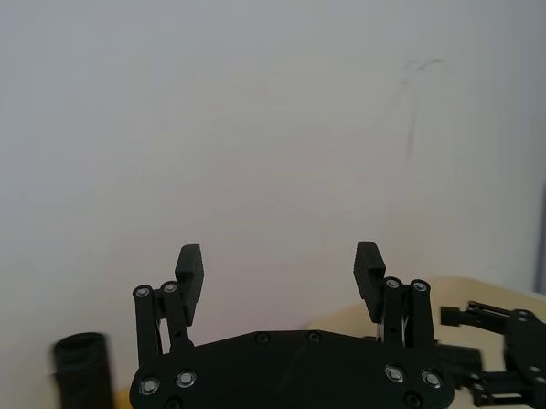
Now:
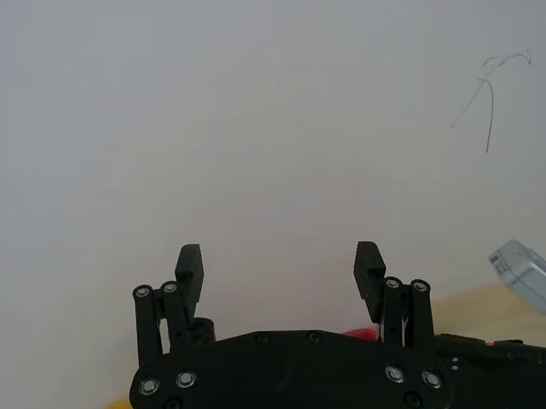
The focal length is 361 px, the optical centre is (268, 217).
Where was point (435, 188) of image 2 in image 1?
[366, 188]
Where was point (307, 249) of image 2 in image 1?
[232, 249]
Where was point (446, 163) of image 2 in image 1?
[377, 164]
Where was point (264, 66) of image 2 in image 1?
[186, 45]
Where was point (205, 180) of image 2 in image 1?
[113, 169]
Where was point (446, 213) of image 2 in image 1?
[376, 214]
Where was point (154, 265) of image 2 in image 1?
[47, 266]
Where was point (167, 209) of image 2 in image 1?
[66, 200]
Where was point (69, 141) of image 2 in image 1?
out of view
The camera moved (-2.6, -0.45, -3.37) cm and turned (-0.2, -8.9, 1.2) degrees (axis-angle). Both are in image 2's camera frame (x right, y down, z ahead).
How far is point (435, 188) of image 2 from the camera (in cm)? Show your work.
Same point in image 1: (366, 188)
Lens distortion: small
With the camera's turn undone = (366, 188) rotated by (0.2, 8.9, -1.2) degrees = (429, 182)
Parallax in x = 429 - 435 = -6 px, too small to triangulate
Estimated depth ≈ 54.6 cm
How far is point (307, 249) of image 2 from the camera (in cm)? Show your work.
Same point in image 1: (232, 249)
Lens distortion: small
With the camera's turn undone = (232, 249) rotated by (0.2, 8.9, -1.2) degrees = (289, 248)
Parallax in x = 289 - 307 = -18 px
Pixels from centre = 289 - 268 = 21 px
Depth = (focal length × move right - pixels from centre × move ahead) / parallax = (361 × (-2.6) - 21 × (-3.37)) / (-18) = (-938.6 - (-70.77)) / (-18) = -867.83 / (-18) = 48.2 cm
